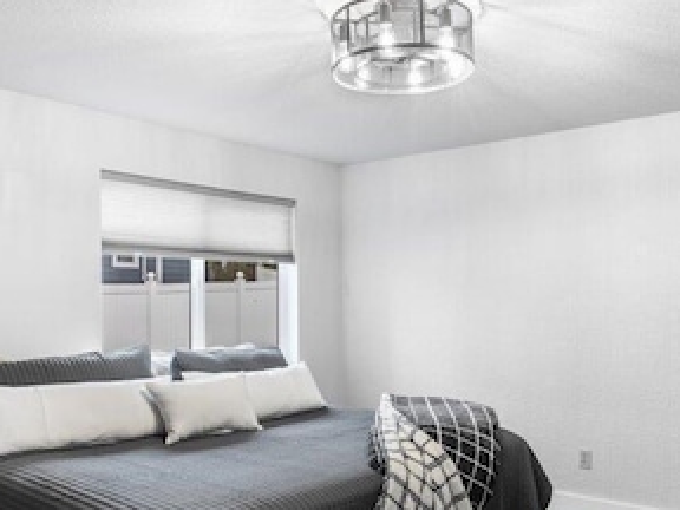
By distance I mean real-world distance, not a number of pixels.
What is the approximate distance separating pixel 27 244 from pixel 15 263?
11cm

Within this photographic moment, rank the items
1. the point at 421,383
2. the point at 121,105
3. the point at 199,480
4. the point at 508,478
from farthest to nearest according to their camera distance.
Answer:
the point at 421,383
the point at 121,105
the point at 508,478
the point at 199,480

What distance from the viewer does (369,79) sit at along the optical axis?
2.64 metres

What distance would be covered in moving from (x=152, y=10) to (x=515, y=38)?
1358 mm

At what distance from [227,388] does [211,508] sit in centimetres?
130

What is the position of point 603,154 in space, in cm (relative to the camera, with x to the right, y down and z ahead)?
(155, -58, 415)

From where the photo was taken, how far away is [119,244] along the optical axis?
162 inches

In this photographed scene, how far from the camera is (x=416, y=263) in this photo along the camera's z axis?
5017 mm

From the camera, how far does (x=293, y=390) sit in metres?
3.79

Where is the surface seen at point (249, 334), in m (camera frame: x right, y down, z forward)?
(-0.62, 0.57, 5.04)

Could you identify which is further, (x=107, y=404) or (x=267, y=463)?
(x=107, y=404)

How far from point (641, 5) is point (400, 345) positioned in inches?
119

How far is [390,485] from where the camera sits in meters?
2.46

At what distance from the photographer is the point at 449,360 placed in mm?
4786

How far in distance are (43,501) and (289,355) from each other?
281 centimetres

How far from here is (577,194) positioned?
4246 mm

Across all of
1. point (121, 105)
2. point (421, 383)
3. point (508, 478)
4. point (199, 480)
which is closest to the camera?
point (199, 480)

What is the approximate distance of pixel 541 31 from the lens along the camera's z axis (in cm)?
276

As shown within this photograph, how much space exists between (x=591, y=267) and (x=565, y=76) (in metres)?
1.32

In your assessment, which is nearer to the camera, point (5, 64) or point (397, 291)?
point (5, 64)

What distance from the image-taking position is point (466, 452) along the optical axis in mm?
2838

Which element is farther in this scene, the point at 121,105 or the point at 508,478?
the point at 121,105

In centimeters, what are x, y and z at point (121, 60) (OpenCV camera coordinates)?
(-91, -81, 321)
